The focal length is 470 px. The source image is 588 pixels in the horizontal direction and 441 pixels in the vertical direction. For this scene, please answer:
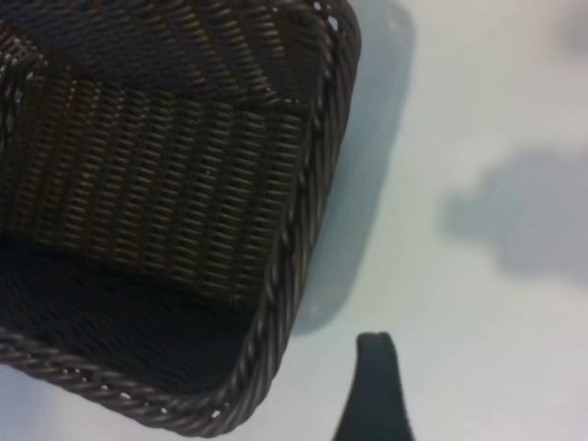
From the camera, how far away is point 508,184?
0.265 meters

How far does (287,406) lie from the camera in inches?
11.06

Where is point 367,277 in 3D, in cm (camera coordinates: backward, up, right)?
(-28.0, -4.0, 4.2)

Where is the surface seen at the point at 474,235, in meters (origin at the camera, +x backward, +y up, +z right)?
(-0.265, -0.014, 0.099)

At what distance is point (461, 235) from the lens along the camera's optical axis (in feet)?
0.878

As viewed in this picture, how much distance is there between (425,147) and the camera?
0.931 ft

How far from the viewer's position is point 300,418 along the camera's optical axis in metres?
0.278

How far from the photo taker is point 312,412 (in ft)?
0.906

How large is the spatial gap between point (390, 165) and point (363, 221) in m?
0.038

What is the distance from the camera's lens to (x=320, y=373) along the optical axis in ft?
0.912

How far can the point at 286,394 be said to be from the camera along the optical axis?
28.2 centimetres

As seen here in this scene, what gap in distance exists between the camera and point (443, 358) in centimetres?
25.9

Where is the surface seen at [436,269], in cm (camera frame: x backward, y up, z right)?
(-26.8, -3.4, 7.9)

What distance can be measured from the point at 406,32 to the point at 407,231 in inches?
5.10
